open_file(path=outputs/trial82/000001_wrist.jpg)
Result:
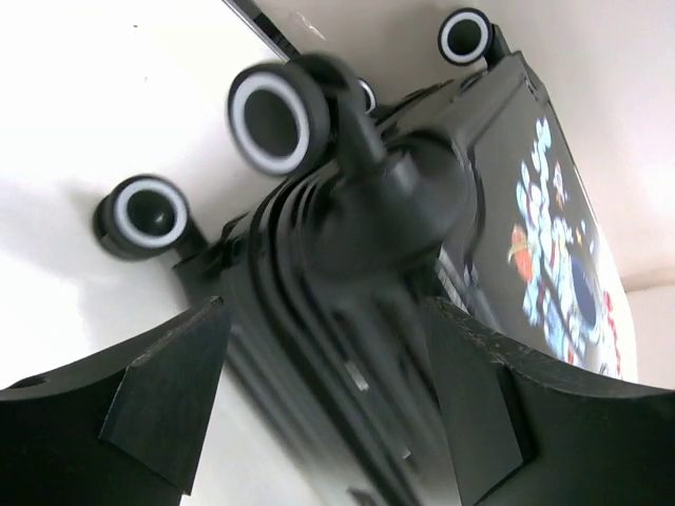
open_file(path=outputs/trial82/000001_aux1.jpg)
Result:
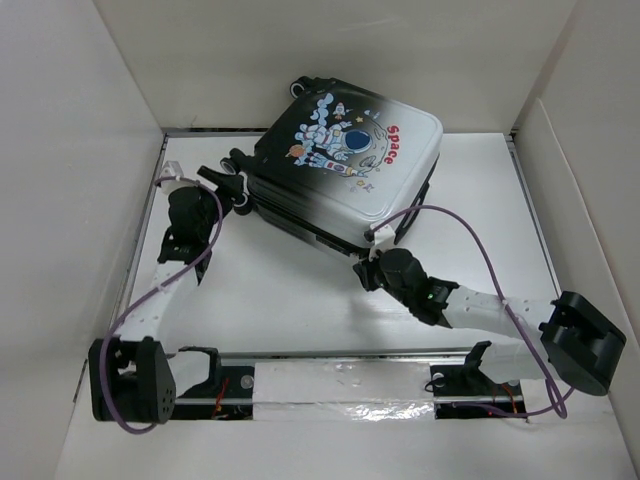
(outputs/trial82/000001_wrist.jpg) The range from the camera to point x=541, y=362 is 8.5 cm.
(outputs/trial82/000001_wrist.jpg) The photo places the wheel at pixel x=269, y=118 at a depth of 18.9 cm.
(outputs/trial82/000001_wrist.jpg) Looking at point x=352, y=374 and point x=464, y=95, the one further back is point x=464, y=95.
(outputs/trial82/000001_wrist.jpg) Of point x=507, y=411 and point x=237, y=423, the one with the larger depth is point x=237, y=423.
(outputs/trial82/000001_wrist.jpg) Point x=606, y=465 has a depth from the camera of 5.3 cm.
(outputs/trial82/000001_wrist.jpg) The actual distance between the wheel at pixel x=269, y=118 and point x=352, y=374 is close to 14.6 cm.
